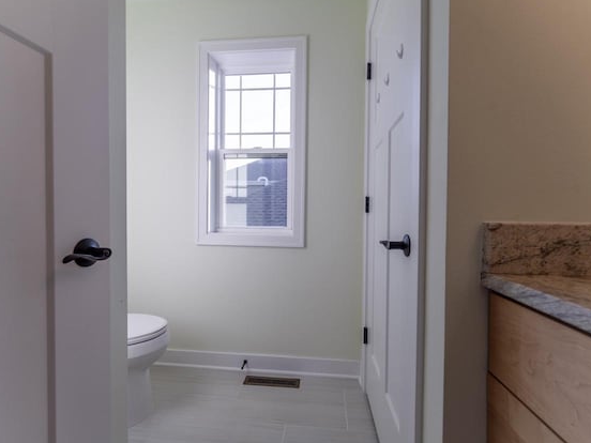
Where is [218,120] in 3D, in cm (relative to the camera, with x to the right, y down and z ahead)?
(-55, -72, 217)

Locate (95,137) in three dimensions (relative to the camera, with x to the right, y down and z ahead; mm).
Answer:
(-447, -189, 684)

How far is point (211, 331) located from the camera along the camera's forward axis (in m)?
2.08

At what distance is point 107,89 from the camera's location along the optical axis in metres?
0.73

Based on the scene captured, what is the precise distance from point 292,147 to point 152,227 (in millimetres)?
1118

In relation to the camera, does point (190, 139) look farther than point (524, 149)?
Yes

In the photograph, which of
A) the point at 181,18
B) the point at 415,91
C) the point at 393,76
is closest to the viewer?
the point at 415,91

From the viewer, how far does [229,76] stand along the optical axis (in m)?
2.20

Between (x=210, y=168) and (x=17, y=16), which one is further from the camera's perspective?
(x=210, y=168)

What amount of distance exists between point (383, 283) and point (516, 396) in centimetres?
79

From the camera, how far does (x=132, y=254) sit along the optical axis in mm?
2139

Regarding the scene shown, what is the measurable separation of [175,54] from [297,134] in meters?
1.01

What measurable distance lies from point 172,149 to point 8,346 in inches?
69.9

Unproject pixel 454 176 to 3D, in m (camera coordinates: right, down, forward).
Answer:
(0.35, -0.10, 0.67)

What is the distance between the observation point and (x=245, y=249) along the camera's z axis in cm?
205

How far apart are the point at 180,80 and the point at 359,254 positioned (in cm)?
168

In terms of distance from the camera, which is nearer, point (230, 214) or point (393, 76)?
point (393, 76)

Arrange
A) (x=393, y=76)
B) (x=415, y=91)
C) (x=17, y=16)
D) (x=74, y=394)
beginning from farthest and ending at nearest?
1. (x=393, y=76)
2. (x=415, y=91)
3. (x=74, y=394)
4. (x=17, y=16)

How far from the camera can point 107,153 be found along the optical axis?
73 centimetres

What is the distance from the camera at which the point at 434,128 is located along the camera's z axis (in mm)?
764

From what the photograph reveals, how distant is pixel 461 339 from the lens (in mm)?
674

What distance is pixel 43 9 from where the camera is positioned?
1.86 ft

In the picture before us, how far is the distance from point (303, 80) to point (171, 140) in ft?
3.20
